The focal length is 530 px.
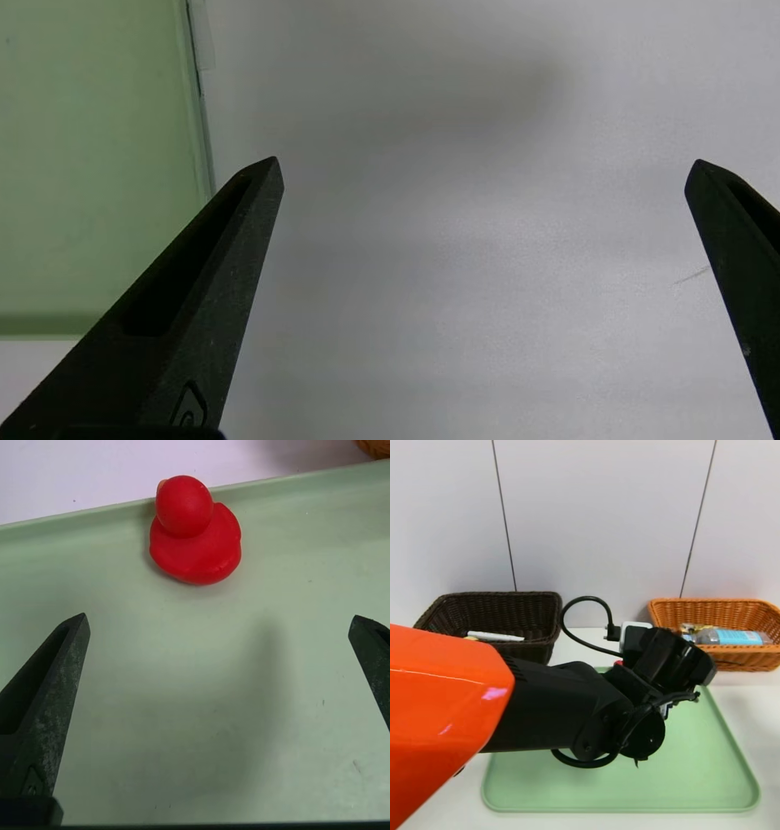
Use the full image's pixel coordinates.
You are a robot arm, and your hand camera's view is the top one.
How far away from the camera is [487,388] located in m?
0.233

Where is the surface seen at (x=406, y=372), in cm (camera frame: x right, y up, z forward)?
(0.8, -6.8, 23.7)

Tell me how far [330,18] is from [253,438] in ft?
0.632

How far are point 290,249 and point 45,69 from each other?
12.4 cm

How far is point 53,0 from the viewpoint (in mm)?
218

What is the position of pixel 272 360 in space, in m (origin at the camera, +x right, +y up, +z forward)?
(-0.052, -0.063, 0.246)

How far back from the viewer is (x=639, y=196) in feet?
0.665

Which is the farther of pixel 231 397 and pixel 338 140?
pixel 231 397

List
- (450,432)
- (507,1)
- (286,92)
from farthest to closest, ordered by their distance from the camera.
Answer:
(450,432), (286,92), (507,1)

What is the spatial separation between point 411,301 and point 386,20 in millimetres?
115

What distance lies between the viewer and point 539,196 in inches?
8.22

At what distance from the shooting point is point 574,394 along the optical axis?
0.228m

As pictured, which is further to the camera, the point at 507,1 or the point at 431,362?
the point at 431,362

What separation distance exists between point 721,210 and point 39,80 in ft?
0.827

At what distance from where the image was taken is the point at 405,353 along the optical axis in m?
0.235

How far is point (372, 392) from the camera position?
242mm

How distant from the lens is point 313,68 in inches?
8.28
